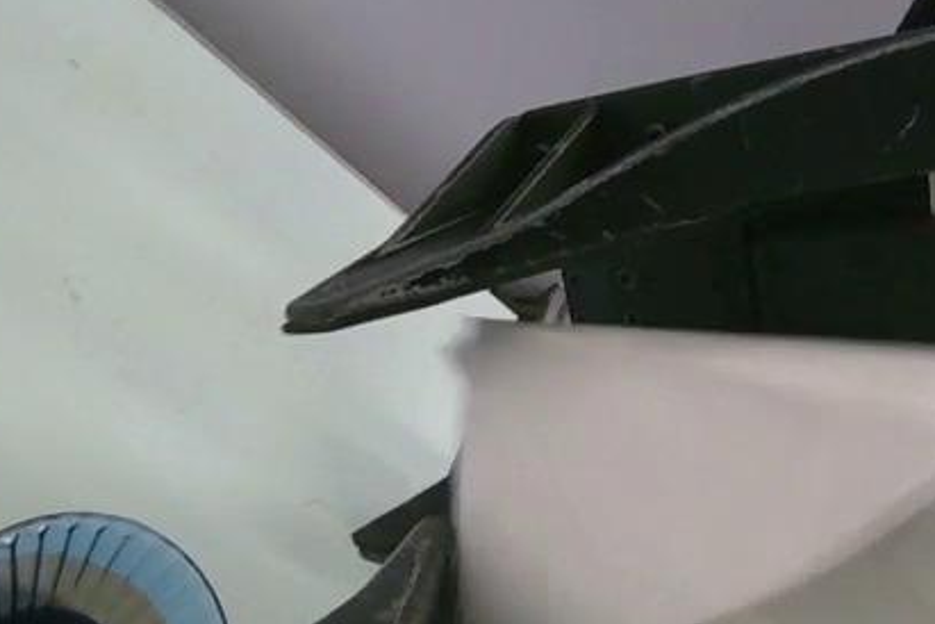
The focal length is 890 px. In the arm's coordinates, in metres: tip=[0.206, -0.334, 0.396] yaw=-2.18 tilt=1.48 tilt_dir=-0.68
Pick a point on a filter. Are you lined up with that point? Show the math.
Filter: pixel (69, 600)
Where the gripper would land if lowered vertically: (508, 536)
Error right in the picture ≈ -0.023 m
Error up in the picture ≈ 0.058 m, ignoring height (the point only appears below the landing spot because of the viewpoint)
Picture right, in the arm's axes = (cos(yaw), sin(yaw)) = (cos(-2.18), sin(-2.18)) = (-0.572, -0.820)
Picture up, in the arm's axes = (-sin(yaw), cos(yaw)) = (0.820, -0.572)
Move = error right × picture right + error up × picture up = -0.023 × (-0.572, -0.820) + 0.058 × (0.820, -0.572) = (0.061, -0.014) m
Goal = tip + move = (0.206, -0.334) + (0.061, -0.014) = (0.267, -0.348) m
Distance to move = √(0.061² + (-0.014)²) = 0.063 m
Lined up (within 0.02 m)? 0.063 ≥ 0.02, so no
